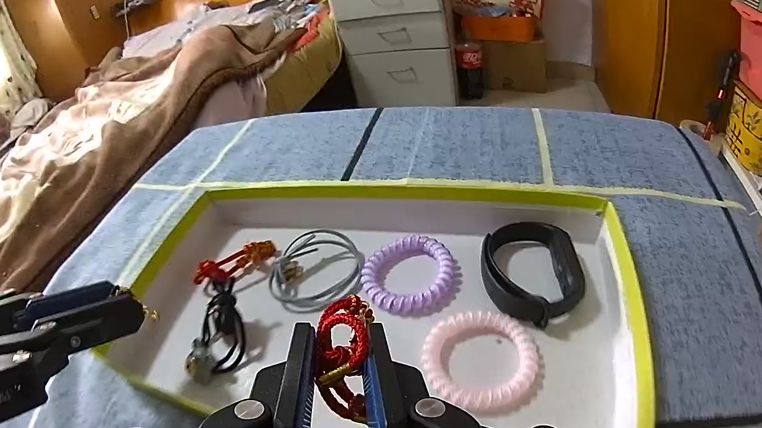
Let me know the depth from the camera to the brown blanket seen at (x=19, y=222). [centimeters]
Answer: 52.9 centimeters
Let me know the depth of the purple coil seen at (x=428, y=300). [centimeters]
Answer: 19.1 centimeters
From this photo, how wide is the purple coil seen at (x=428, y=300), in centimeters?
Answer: 5.2 centimeters
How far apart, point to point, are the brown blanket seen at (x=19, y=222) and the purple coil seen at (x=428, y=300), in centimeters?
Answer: 72.2 centimeters
